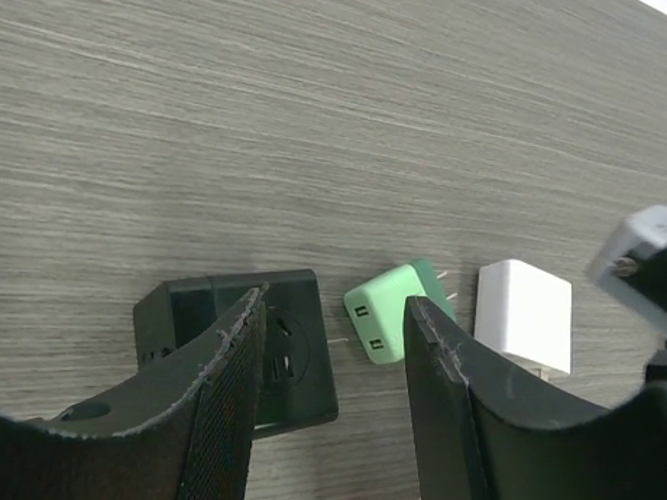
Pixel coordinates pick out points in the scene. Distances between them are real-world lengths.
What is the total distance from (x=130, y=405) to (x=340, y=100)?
0.899 feet

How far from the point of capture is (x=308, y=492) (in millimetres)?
259

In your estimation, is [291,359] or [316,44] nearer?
[291,359]

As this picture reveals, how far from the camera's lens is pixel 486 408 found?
0.250 feet

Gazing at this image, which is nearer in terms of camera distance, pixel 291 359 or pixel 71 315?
pixel 291 359

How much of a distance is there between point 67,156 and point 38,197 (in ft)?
0.072

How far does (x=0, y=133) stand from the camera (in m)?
0.235

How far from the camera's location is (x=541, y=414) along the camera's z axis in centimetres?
7.4

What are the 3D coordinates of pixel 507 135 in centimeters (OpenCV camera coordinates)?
(12.3, -8.1, 39.5)

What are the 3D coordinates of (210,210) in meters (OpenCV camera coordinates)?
(-0.058, -0.019, 0.271)

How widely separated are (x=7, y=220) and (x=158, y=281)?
0.207 feet

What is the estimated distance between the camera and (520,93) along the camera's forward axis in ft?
1.364

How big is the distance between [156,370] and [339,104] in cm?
25.6

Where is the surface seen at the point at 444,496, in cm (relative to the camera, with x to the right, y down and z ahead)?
(1.9, 4.1, 9.4)

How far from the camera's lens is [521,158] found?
39.7cm

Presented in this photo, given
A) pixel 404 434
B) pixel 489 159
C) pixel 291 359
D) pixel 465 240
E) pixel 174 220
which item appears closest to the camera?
pixel 291 359

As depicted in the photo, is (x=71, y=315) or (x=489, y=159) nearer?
(x=71, y=315)

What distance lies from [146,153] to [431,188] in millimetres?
168

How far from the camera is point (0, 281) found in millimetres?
221

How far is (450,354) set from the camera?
4.03 inches

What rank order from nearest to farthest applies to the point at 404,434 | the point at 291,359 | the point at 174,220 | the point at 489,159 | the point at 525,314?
the point at 291,359
the point at 174,220
the point at 404,434
the point at 525,314
the point at 489,159

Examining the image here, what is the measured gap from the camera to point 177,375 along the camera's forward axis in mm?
93

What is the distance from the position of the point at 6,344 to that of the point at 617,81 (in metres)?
0.501
